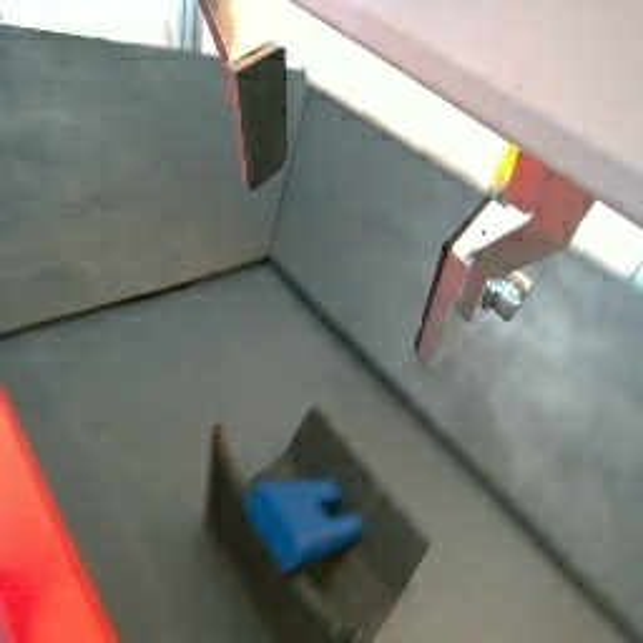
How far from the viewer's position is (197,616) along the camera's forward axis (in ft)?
0.792

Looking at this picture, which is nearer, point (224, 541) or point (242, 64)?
point (242, 64)

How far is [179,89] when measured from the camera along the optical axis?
0.457 meters

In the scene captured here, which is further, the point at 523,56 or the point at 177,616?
the point at 177,616

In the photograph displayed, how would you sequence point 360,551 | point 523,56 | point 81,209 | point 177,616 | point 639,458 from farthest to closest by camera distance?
point 81,209 → point 639,458 → point 360,551 → point 177,616 → point 523,56

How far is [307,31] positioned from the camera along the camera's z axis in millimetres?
683

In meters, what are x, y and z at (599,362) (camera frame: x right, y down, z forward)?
(0.268, 0.027, 0.366)

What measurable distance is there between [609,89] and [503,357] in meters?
0.371

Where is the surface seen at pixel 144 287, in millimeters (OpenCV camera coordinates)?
(-179, -29, 415)

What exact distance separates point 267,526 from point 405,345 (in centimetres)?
25.8

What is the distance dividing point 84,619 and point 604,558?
1.241 ft

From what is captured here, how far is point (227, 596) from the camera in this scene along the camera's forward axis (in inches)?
9.97

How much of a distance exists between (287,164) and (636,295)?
1.377 ft

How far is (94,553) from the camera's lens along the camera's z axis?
24.9cm

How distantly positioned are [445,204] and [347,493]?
0.291 meters

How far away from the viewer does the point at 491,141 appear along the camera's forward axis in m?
0.530

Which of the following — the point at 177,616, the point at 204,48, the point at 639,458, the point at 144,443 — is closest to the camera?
the point at 177,616

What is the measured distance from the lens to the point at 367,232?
0.487 m

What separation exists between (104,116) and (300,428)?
31.2cm

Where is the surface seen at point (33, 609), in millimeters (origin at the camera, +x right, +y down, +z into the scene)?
(-129, 99, 180)

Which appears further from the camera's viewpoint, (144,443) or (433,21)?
(144,443)

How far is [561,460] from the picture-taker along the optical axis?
352 millimetres

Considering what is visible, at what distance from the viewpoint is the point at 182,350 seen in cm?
38.7
